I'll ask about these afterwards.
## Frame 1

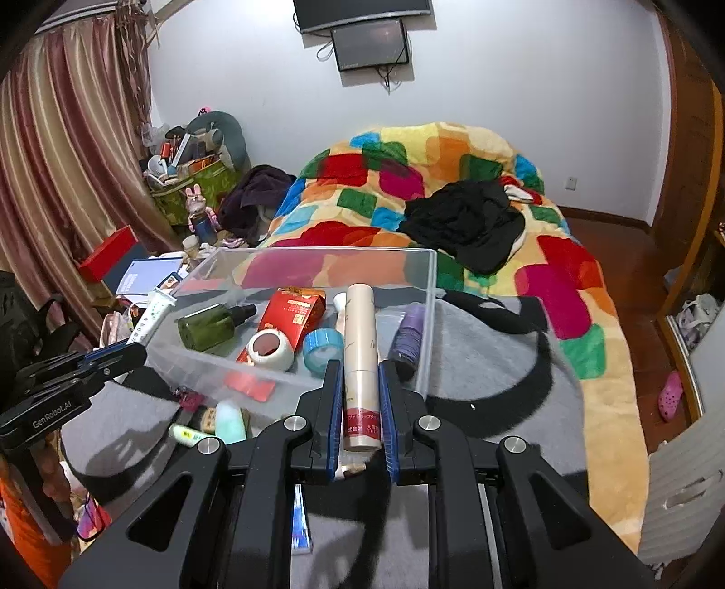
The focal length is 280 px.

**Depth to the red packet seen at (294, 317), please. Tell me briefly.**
10.9 in from the camera.

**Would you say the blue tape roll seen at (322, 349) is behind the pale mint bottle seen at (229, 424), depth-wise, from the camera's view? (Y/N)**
Y

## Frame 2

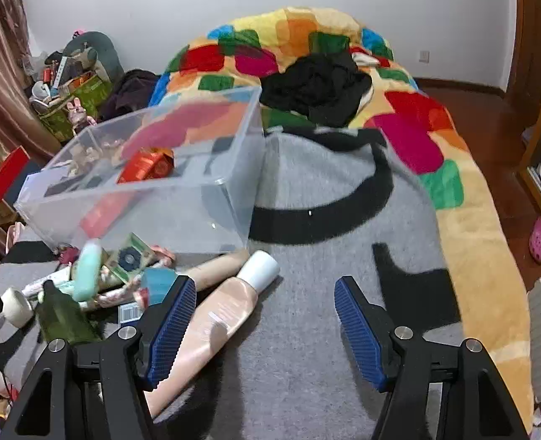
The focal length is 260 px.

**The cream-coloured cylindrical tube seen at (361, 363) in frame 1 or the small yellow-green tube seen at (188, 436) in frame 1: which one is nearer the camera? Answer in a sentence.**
I'd say the cream-coloured cylindrical tube.

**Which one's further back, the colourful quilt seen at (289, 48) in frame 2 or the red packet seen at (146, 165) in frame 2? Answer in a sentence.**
I'd go with the colourful quilt.

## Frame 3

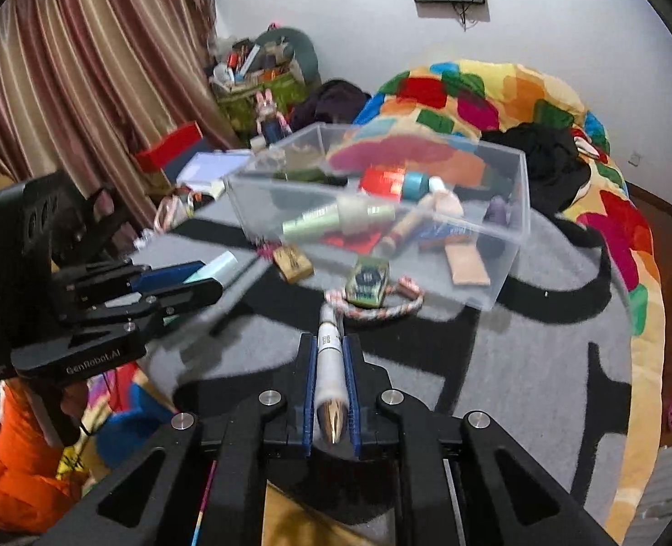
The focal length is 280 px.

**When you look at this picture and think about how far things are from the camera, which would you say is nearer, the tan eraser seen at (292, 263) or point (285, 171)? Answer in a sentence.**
The closer one is the tan eraser seen at (292, 263).

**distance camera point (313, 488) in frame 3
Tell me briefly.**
Approximately 4.7 in.

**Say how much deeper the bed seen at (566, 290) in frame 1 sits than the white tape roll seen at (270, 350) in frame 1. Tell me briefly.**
Around 6.6 in deeper.

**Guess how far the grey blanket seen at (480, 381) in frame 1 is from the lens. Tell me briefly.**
Somewhere near 8.5 in.

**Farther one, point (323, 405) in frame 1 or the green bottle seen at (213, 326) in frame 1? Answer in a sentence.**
The green bottle seen at (213, 326) in frame 1, it's more distant.

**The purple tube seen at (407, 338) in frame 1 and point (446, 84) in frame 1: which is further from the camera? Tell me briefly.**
Point (446, 84) in frame 1, I'd say.

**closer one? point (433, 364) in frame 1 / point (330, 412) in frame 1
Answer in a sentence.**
I'd say point (330, 412) in frame 1.

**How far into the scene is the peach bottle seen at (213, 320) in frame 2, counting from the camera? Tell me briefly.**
Around 5.5 in.

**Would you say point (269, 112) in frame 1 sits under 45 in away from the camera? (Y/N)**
N

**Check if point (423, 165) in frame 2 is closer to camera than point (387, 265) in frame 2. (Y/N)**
N

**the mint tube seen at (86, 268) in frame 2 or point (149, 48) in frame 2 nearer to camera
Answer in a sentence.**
The mint tube seen at (86, 268) in frame 2 sits closer.

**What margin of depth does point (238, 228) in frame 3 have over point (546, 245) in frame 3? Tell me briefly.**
Estimated 3.7 in.

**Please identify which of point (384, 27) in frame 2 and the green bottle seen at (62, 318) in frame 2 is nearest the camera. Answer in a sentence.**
The nearer one is the green bottle seen at (62, 318) in frame 2.

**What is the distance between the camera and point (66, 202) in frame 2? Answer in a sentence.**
Its depth is about 6.4 in.

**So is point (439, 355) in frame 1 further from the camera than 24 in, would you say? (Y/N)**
N

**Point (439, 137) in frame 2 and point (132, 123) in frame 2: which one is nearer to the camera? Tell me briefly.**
Should be point (132, 123) in frame 2.

